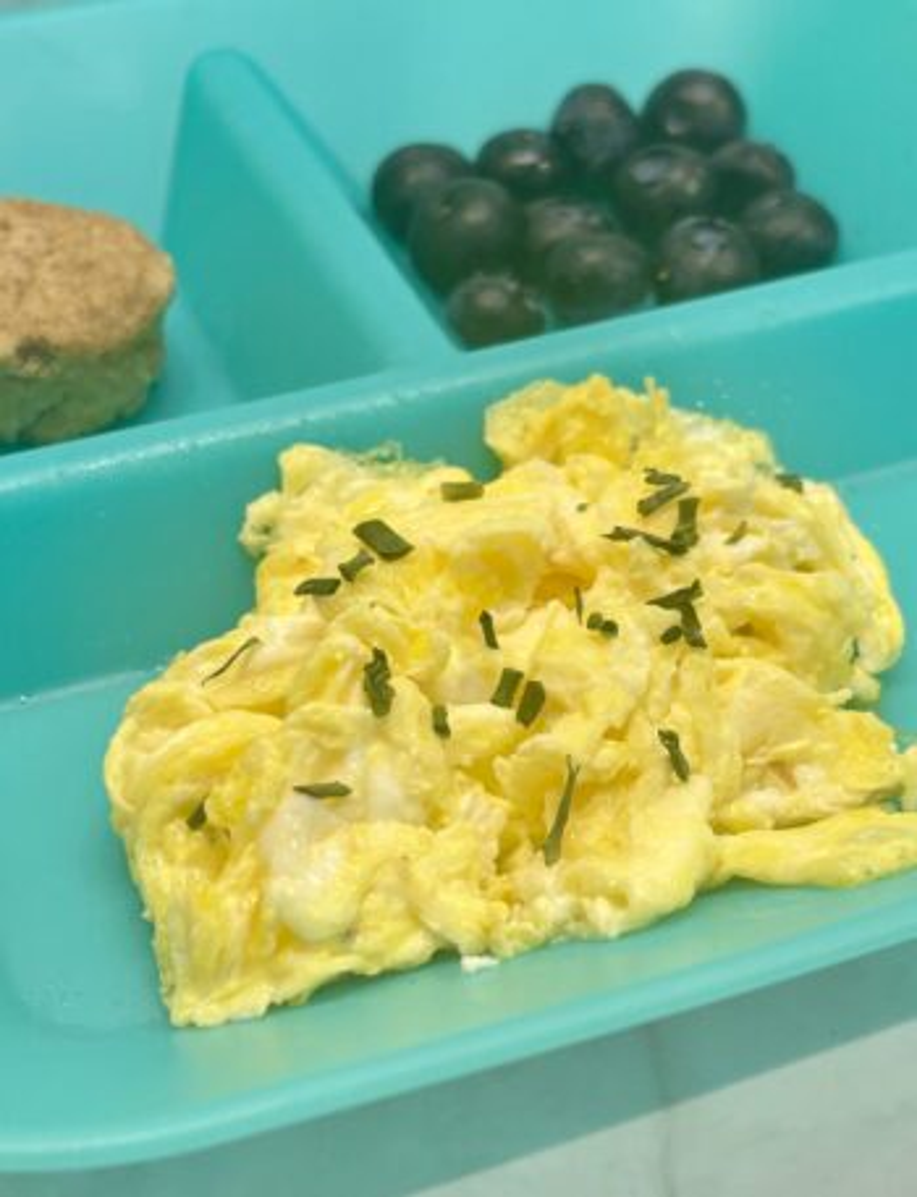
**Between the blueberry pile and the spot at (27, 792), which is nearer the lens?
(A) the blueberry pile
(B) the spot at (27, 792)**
(B) the spot at (27, 792)

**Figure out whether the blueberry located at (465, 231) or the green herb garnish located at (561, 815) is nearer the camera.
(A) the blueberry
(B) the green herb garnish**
(B) the green herb garnish

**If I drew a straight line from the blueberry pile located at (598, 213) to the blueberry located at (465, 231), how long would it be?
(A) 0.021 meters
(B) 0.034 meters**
(A) 0.021 meters

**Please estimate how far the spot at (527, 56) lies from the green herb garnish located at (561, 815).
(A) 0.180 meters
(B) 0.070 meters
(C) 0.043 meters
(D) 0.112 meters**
(A) 0.180 meters

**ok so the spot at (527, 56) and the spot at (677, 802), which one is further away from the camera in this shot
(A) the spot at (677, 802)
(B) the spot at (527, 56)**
(B) the spot at (527, 56)

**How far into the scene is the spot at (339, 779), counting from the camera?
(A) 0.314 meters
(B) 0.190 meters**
(A) 0.314 meters

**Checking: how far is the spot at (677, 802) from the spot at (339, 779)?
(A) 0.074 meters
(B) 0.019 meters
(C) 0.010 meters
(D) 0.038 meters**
(D) 0.038 meters

